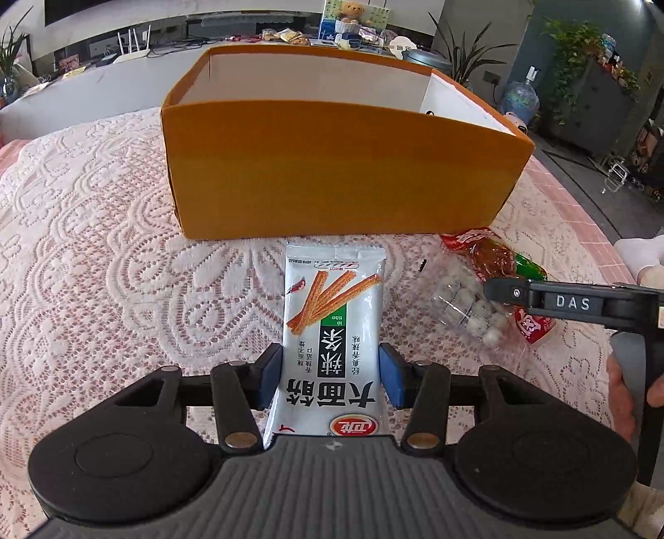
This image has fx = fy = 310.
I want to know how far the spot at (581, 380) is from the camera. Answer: 8.2in.
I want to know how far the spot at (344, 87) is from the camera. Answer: 13.6in.
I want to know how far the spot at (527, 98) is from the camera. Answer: 66.0in.
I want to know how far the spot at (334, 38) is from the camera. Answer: 54.2in.
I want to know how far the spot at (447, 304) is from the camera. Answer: 9.0in.
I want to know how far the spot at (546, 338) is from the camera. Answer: 9.2in.
